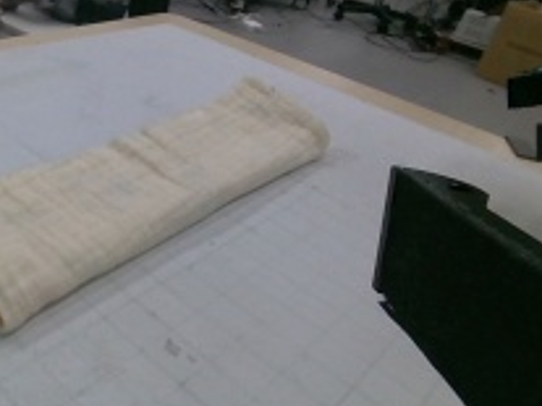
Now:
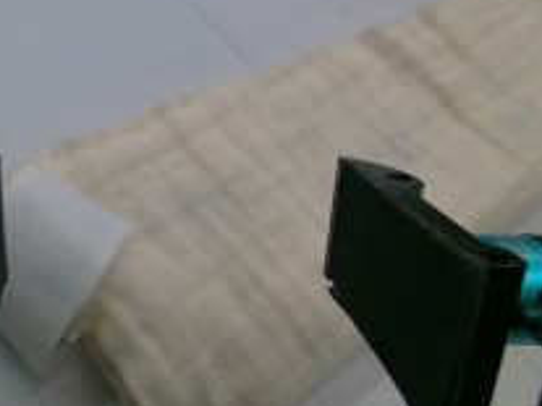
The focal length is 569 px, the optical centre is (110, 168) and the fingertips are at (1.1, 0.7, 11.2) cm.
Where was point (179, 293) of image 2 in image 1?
[1, 246]
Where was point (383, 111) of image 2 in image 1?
[118, 174]
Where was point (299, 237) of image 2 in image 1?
[67, 225]
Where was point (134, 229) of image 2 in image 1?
out of view
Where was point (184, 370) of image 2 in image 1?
[3, 271]
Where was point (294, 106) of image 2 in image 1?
[68, 175]
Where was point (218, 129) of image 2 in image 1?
[26, 186]
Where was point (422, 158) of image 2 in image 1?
[137, 192]
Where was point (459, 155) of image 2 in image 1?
[157, 189]
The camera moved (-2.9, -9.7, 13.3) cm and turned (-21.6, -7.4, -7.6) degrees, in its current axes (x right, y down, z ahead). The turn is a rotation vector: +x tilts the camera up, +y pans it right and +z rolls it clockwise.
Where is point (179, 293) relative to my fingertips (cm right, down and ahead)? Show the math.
Match in image 1: (1, 246)
Lens distortion: small
Corrected for the turn = (1, 246) rotated by (21.6, 7.4, 7.6) degrees = (80, 19)
Shift in y = 19 - 293 = -274 px
Pixels from centre = 19 - 168 = -149 px
Depth = (focal length * move down - pixels from centre * move ahead) / shift = (569 * (-9.7) - (-149) * 13.3) / (-274) = (-5519.3 - (-1981.7)) / (-274) = -3537.6 / (-274) = 12.9 cm
Right of the camera = (x - centre x) * depth / focal length = (179 - 110) * 12.9 / 569 = 1.6 cm
Down from the camera = (y - centre y) * depth / focal length = (293 - 168) * 12.9 / 569 = 2.8 cm
Offset = (right, down, depth) - fingertips = (1.6, 2.8, 12.9) - (1.1, 0.7, 11.2) = (0.5, 2.1, 1.7) cm
If I closed now, would that point be between the fingertips? no
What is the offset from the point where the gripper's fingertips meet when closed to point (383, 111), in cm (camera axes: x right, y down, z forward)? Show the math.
Match in image 1: (118, 174)
Lens distortion: small
Corrected for the turn = (118, 174) rotated by (21.6, 7.4, 7.6) degrees = (210, -45)
Shift in x = 210 - 383 = -173 px
Pixels from centre = 210 - 110 = 100 px
Depth = (focal length * move right - pixels from centre * move ahead) / shift = (569 * (-2.9) - 100 * 13.3) / (-173) = (-1650.1 - 1330) / (-173) = -2980.1 / (-173) = 17.2 cm
Right of the camera = (x - centre x) * depth / focal length = (383 - 110) * 17.2 / 569 = 8.3 cm
Down from the camera = (y - centre y) * depth / focal length = (111 - 168) * 17.2 / 569 = -1.7 cm
Offset = (right, down, depth) - fingertips = (8.3, -1.7, 17.2) - (1.1, 0.7, 11.2) = (7.2, -2.4, 6.0) cm
If I closed now, would that point be between the fingertips? no
